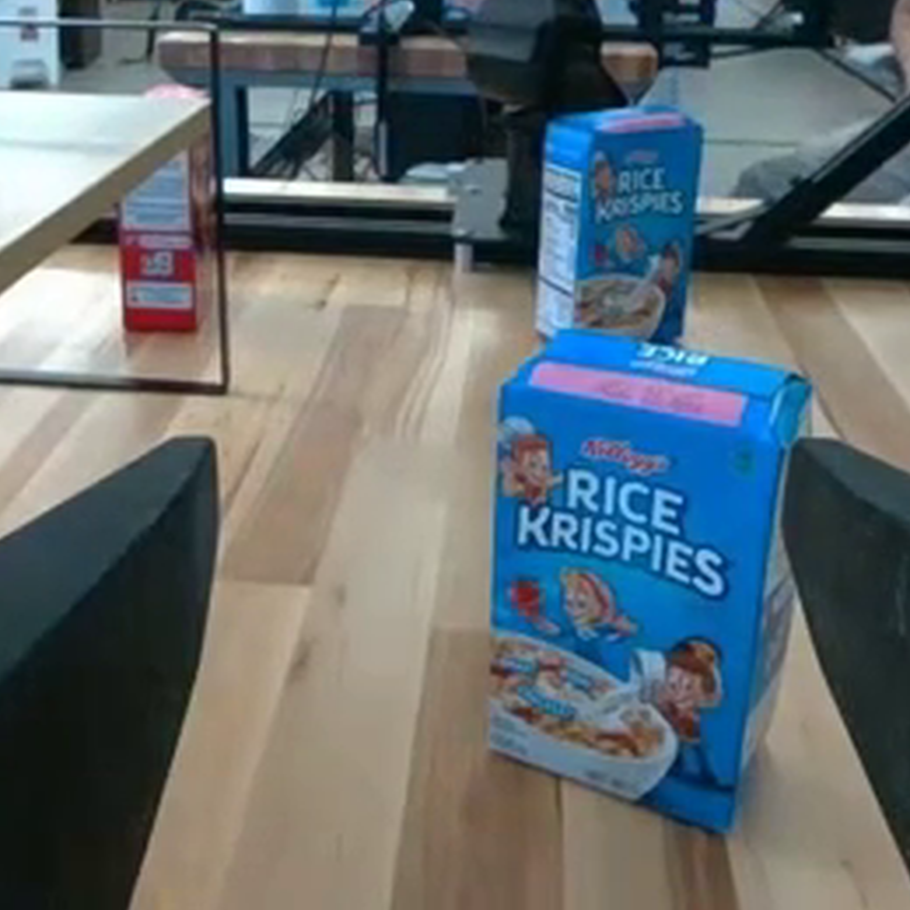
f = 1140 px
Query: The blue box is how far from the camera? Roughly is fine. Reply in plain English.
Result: The depth of the blue box is 29 centimeters.
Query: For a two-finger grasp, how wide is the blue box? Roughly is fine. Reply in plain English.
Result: The true width of the blue box is 7 centimeters.
